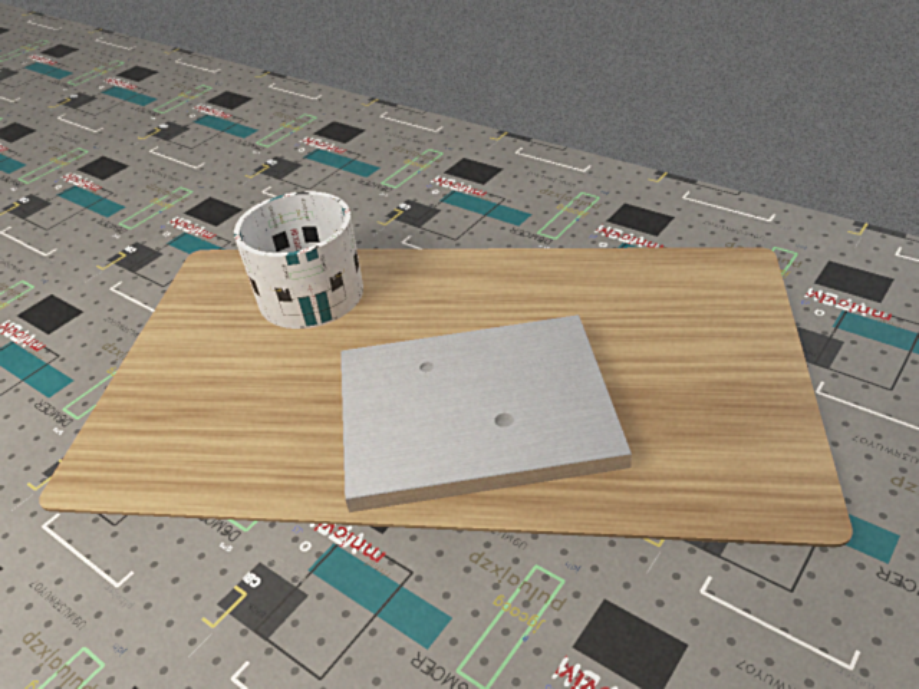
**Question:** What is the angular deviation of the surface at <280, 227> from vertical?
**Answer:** 1°

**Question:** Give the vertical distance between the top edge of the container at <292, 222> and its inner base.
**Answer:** 2 inches

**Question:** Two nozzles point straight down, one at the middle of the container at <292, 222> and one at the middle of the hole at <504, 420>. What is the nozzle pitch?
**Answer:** 8 inches

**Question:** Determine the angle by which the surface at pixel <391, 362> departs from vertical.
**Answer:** 90°

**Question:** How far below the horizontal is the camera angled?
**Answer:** 41°

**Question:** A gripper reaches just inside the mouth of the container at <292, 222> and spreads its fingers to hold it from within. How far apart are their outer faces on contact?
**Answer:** 3 inches

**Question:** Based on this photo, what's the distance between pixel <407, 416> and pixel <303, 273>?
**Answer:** 5 inches

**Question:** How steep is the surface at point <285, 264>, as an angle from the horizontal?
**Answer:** 89°

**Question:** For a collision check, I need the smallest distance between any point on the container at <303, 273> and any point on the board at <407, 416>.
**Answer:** 2 inches

